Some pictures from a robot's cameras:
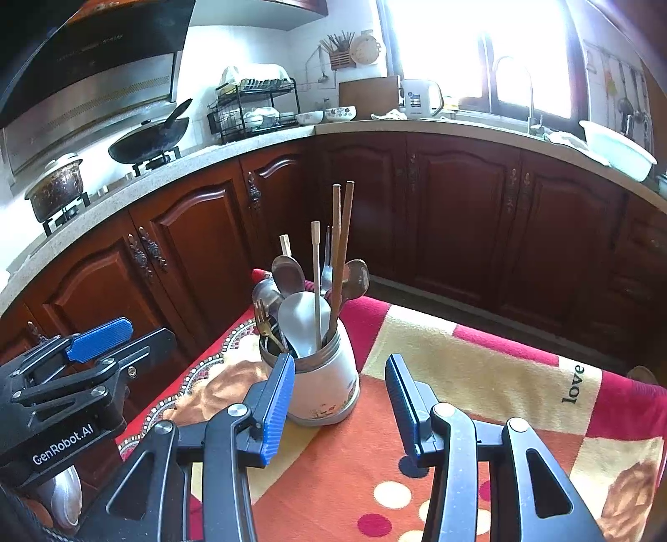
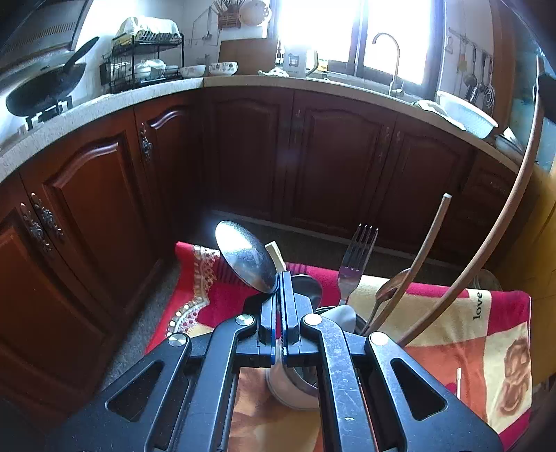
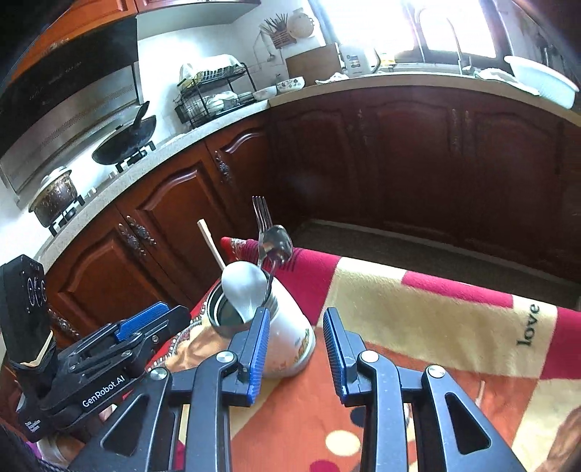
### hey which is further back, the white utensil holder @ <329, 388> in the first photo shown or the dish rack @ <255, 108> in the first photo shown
The dish rack

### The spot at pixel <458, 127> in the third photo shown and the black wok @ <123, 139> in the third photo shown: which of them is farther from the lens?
The black wok @ <123, 139> in the third photo shown

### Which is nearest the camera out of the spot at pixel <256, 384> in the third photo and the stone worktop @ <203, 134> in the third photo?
The spot at pixel <256, 384> in the third photo

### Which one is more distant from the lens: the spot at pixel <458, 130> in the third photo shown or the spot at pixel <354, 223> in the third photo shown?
The spot at pixel <354, 223> in the third photo shown

